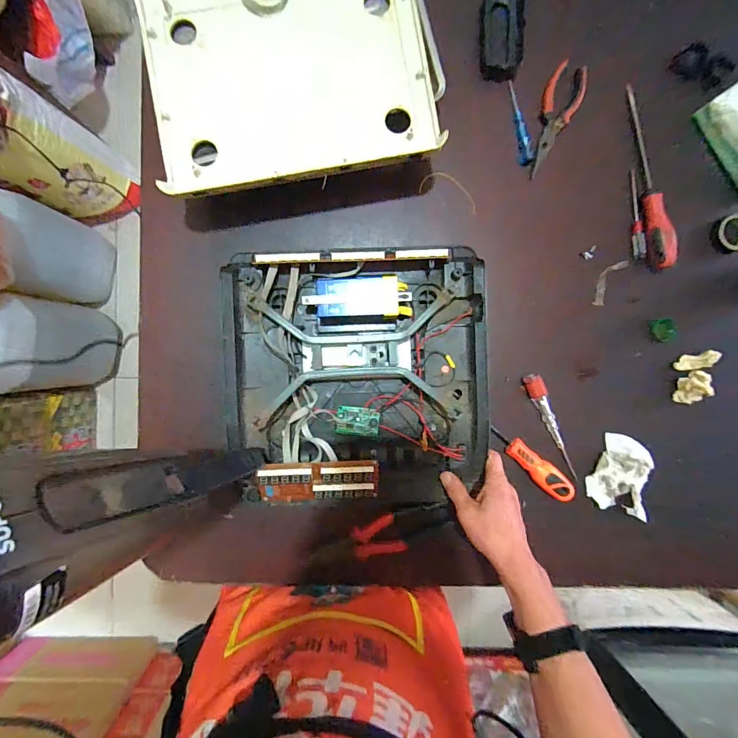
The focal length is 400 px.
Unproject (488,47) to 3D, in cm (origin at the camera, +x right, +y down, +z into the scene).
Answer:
(16.3, -43.7, 54.0)

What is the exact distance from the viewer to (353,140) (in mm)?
501

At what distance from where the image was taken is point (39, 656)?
114.8 centimetres

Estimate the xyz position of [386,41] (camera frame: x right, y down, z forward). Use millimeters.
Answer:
(22, -412, 500)

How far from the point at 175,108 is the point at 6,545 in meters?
0.500

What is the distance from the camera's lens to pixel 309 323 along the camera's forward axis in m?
0.528

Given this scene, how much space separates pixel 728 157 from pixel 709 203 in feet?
0.191

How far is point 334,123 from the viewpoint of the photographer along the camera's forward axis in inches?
19.91

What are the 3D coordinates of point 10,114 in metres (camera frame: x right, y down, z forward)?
(-0.756, -0.535, 0.838)

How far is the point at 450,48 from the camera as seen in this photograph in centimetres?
54.3

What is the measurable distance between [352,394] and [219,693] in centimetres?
34.5

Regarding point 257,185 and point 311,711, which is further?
point 257,185

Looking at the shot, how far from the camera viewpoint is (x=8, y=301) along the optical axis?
879 millimetres

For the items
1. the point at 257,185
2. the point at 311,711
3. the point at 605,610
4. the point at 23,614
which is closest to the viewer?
the point at 23,614

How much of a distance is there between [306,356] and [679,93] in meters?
0.640

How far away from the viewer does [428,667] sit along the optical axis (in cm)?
43.4

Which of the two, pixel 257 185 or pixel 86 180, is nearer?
pixel 257 185

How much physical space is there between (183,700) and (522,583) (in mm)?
393

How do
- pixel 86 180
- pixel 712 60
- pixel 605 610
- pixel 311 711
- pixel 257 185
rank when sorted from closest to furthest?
pixel 311 711, pixel 257 185, pixel 712 60, pixel 86 180, pixel 605 610

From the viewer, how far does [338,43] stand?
50.8cm

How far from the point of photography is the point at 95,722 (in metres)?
1.002

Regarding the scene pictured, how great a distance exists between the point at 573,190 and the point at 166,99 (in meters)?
0.537

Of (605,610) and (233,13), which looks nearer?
(233,13)
